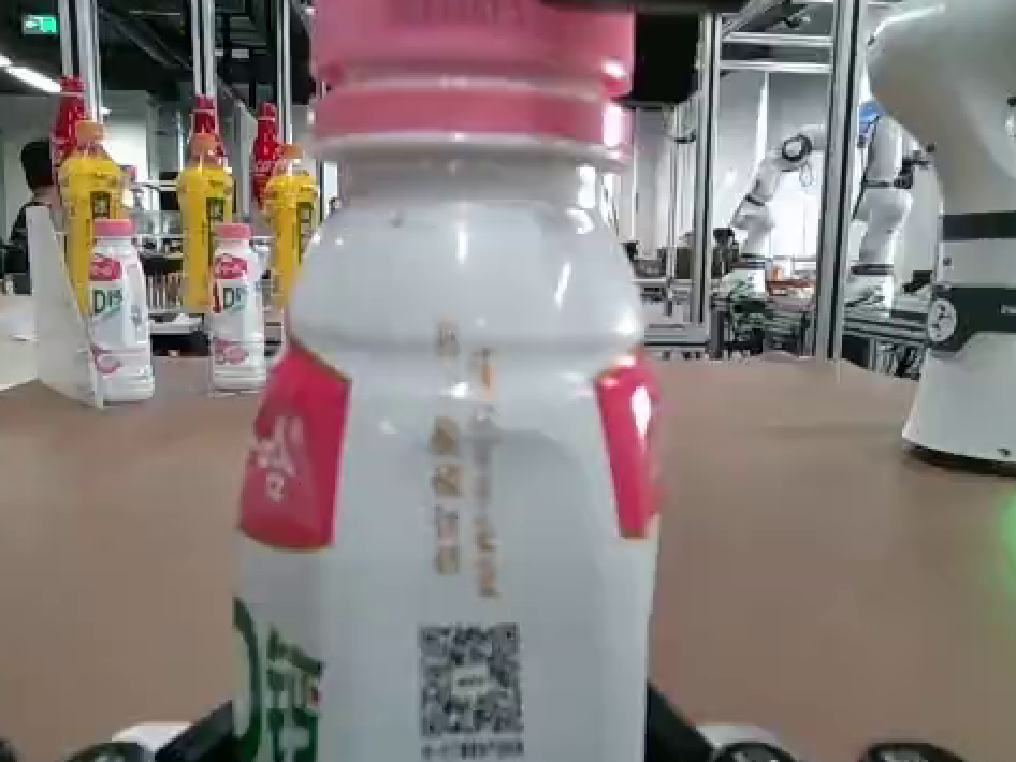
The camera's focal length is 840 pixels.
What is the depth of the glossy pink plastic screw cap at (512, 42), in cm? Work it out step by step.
Physical size ≈ 3.9 cm
Edge pixels: (313, 35), (631, 47)
Size in pixels = sqrt((631 - 313)^2 + (47 - 35)^2) = 318 px
Depth = focal length * physical size / size in pixels = 840 * 3.9 / 318 = 10.3 cm
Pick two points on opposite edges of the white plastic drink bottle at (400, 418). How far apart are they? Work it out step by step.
Physical size ≈ 4.9 cm
Edge pixels: (258, 418), (654, 418)
Size in pixels = 654 - 258 = 396 px
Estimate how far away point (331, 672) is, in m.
0.097
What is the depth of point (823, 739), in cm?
29.8
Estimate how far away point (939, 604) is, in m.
0.413
